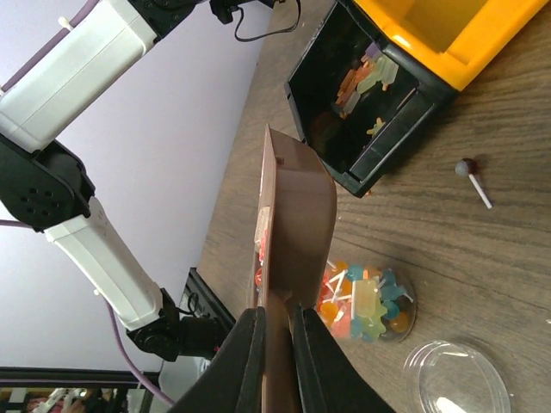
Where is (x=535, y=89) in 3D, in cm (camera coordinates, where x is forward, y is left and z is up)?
(22.8, -17.9, 8.0)

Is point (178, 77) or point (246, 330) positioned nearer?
point (246, 330)

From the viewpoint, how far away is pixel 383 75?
1.191ft

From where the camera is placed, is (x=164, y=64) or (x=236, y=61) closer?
(x=164, y=64)

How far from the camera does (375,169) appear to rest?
0.297 meters

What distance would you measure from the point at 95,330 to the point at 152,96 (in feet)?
1.854

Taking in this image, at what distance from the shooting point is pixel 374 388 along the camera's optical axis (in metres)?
0.279

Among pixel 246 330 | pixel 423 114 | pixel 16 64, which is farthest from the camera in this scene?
pixel 16 64

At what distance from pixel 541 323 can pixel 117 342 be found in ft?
1.526

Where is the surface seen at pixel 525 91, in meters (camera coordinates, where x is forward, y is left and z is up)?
(0.234, -0.177, 0.081)

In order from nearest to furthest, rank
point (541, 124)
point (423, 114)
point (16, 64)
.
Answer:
point (541, 124)
point (423, 114)
point (16, 64)

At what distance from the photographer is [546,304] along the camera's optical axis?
19.2 centimetres

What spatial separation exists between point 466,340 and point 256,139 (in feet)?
1.766

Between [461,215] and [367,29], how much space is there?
0.173 metres

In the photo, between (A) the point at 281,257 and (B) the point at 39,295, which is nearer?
(A) the point at 281,257

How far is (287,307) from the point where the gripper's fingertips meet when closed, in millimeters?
8

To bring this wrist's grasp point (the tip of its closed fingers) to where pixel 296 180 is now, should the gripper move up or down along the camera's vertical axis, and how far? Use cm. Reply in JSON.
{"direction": "up", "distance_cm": 4.2}

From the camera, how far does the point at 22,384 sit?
71.1 cm

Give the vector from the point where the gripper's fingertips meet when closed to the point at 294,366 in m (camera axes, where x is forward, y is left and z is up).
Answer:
(-0.018, -0.003, -0.003)

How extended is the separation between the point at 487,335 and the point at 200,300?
58.3 centimetres

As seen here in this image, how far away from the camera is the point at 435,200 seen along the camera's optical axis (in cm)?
27.5

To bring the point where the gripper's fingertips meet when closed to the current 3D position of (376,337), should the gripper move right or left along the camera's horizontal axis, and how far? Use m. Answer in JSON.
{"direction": "right", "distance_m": 0.078}

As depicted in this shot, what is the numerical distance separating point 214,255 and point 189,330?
204mm

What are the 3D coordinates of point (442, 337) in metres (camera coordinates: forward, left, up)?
(0.240, -0.121, -0.095)

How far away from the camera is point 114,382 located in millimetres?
798

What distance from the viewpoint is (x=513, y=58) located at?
248 millimetres

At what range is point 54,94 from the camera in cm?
33.1
